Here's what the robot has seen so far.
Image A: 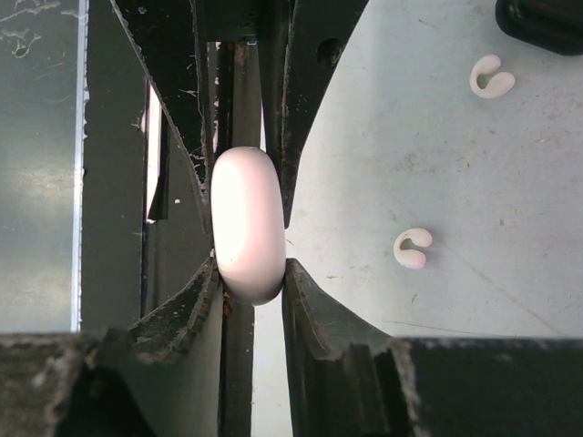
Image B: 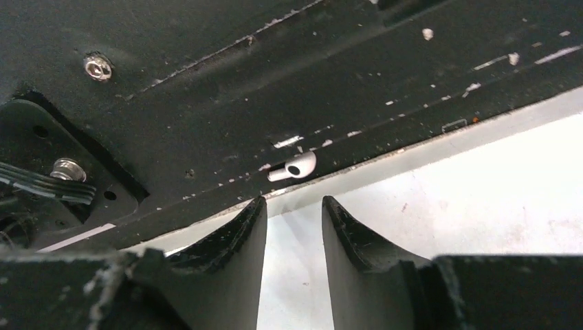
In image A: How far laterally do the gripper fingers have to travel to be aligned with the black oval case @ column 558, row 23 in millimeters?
Right 181 millimetres
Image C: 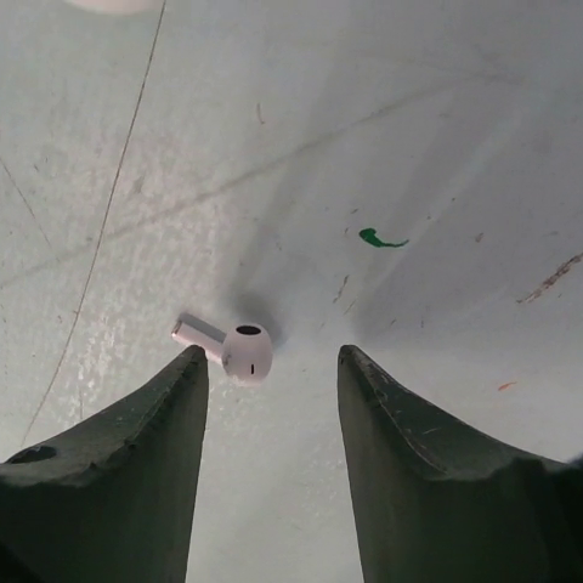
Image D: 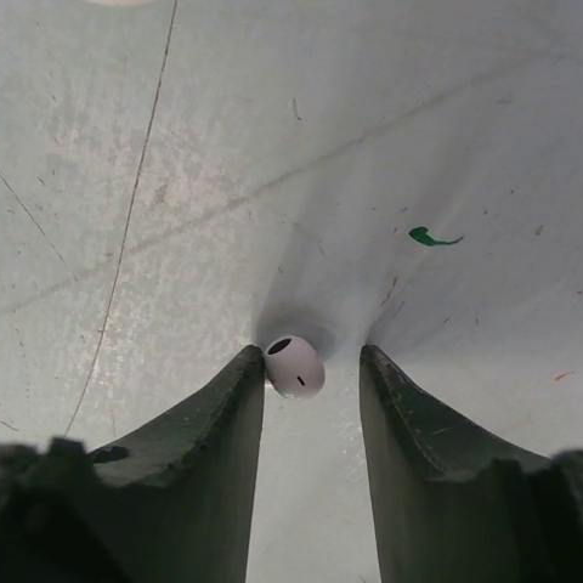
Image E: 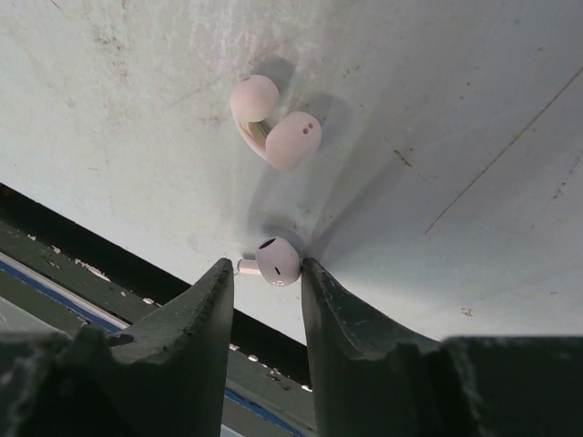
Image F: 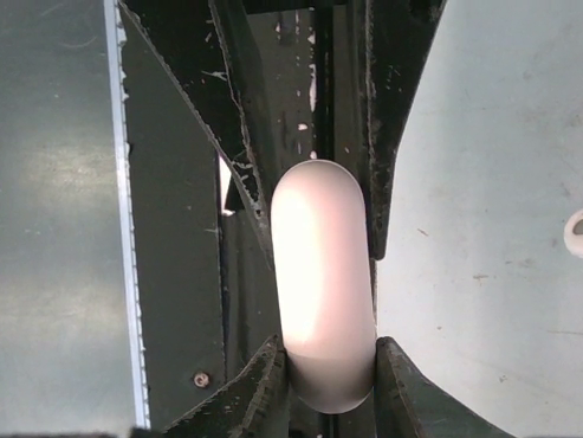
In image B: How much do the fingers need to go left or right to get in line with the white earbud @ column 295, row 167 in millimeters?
Right 2 millimetres
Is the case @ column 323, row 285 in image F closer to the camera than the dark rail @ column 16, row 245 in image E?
Yes
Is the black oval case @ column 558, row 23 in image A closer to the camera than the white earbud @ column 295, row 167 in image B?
No
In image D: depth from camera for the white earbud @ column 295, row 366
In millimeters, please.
Approximately 146 millimetres
